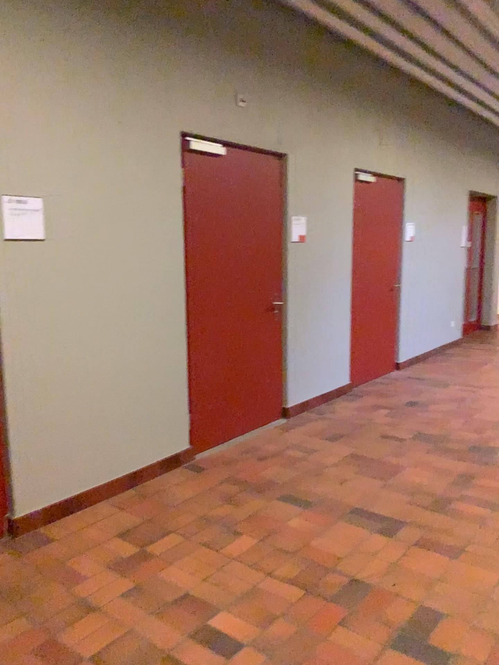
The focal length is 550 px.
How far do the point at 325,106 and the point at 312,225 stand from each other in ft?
3.45

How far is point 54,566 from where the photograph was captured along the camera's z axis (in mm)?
2518

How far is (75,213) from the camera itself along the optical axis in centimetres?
296

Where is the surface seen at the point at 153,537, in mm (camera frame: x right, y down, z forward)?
(-476, 1066, 2766)

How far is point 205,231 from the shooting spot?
385 cm

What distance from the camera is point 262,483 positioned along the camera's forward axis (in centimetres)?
342

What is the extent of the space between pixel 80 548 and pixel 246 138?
2943 millimetres

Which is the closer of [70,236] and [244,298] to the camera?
[70,236]

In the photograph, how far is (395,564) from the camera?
2.51m

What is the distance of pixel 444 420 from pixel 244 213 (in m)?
2.34

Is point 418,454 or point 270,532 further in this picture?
point 418,454

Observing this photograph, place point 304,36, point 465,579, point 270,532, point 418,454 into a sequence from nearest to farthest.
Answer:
point 465,579
point 270,532
point 418,454
point 304,36

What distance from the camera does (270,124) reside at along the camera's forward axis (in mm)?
4277

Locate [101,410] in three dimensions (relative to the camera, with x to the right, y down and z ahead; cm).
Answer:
(-85, 50, 321)

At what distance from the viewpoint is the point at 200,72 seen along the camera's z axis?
3.64 metres

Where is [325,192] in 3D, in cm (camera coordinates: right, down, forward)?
(68, -119, 495)

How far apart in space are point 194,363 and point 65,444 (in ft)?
3.64

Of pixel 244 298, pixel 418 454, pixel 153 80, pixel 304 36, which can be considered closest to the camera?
pixel 153 80

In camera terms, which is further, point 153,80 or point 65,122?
point 153,80

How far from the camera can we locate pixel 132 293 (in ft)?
10.9

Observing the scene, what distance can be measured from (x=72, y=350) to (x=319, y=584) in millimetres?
1727

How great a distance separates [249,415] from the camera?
4.43m

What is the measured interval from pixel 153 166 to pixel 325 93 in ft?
7.15
